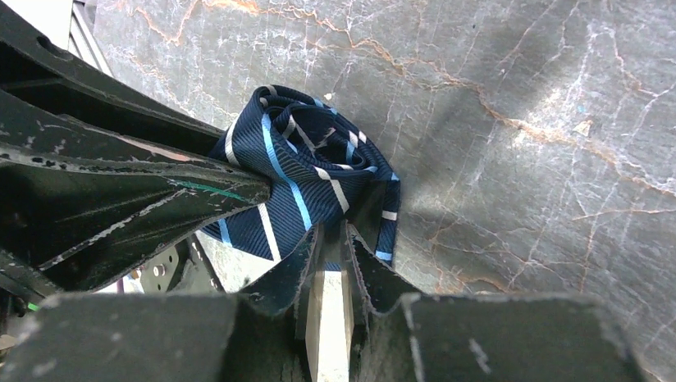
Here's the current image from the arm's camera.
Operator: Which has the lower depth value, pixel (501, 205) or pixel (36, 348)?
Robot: pixel (36, 348)
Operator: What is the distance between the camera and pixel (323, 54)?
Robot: roughly 17.2 centimeters
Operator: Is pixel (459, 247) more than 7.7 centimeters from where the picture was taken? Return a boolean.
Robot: true
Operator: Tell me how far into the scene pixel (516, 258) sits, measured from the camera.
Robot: roughly 12.1 centimeters
